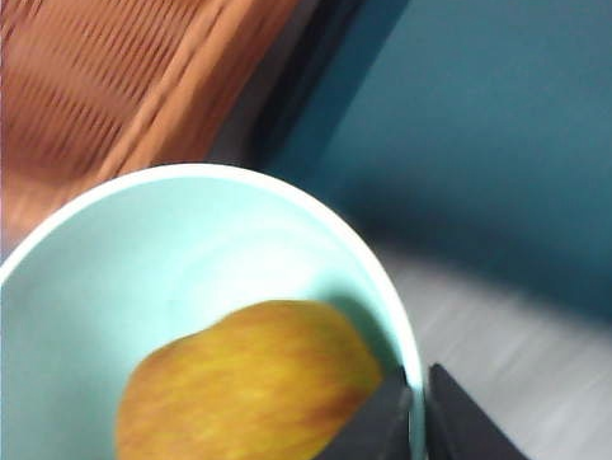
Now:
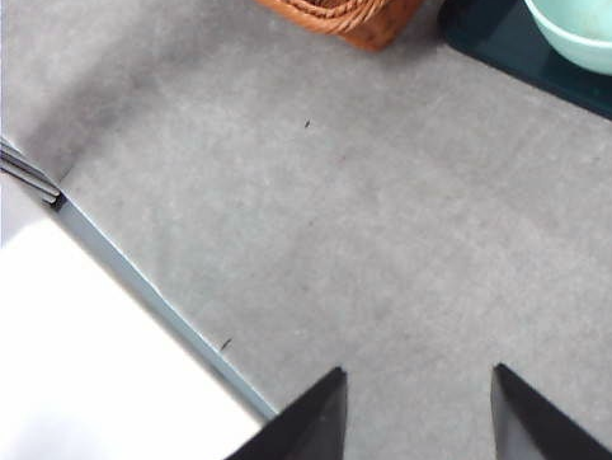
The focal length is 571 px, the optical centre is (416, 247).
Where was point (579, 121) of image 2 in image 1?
[470, 303]
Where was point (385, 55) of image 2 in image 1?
hidden
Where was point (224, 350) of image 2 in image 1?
out of view
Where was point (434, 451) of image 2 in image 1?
out of view
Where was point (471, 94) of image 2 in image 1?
hidden
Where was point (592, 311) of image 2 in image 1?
out of view
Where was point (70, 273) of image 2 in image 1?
out of view
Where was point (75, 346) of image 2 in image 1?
out of view
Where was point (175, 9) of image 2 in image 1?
out of view
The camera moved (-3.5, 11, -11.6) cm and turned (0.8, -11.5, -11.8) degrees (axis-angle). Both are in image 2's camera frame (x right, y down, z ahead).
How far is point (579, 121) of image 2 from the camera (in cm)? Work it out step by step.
Same point in image 1: (470, 303)
Lens distortion: small
Corrected for the turn = (470, 303) rotated by (-0.8, 11.5, 11.8) degrees = (575, 336)
Shift in y = 336 - 121 = 215 px
Pixels from centre = 336 - 247 = 89 px
Depth = (focal length * move down - pixels from centre * move ahead) / shift = (571 * 11 - 89 * (-11.6)) / 215 = (6281 - (-1032.4)) / 215 = 7313.4 / 215 = 34.0 cm
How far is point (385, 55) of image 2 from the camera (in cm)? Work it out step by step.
Same point in image 1: hidden, so can't triangulate
Depth by eye ≈ 40.2 cm
